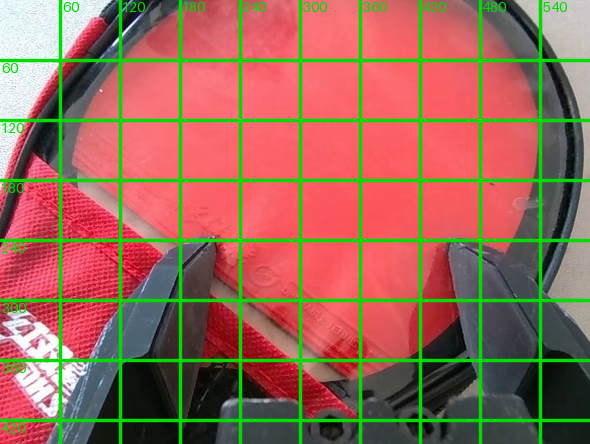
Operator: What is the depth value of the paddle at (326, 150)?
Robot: 142 mm
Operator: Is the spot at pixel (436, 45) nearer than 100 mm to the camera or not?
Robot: no
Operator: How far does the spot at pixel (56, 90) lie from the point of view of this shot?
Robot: 146 mm
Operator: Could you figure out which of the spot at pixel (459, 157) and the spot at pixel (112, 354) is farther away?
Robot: the spot at pixel (459, 157)
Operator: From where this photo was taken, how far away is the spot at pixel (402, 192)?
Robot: 137 mm
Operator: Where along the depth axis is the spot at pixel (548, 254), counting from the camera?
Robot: 130 mm
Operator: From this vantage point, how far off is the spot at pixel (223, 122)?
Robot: 146 mm
